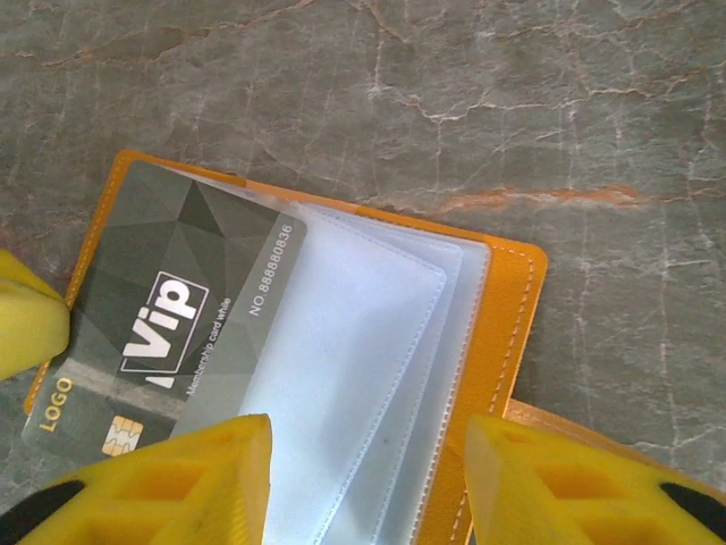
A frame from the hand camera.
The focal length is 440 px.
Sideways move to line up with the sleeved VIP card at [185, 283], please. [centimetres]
left by 5.2
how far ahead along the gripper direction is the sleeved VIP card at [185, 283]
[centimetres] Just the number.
4.2
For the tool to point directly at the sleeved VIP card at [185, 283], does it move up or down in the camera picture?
up
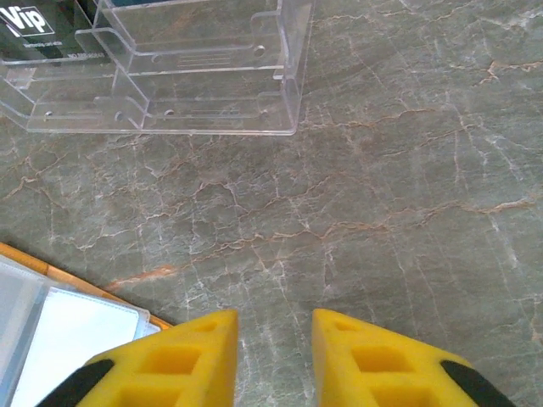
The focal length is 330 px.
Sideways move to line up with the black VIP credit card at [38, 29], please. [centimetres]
left by 13.6
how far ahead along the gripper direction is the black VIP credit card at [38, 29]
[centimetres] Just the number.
14.4
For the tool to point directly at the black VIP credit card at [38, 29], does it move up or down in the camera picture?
up
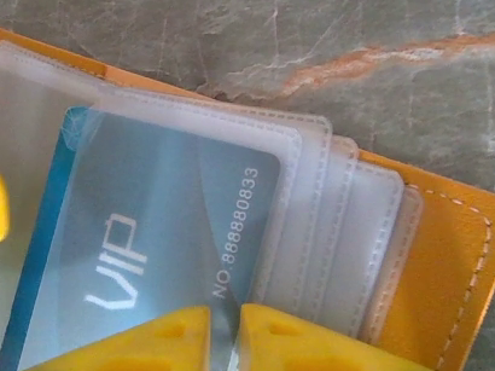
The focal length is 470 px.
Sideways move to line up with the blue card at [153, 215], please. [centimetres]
left by 1.6
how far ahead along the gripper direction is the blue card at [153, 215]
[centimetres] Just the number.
1.6
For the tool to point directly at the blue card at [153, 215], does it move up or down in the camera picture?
up
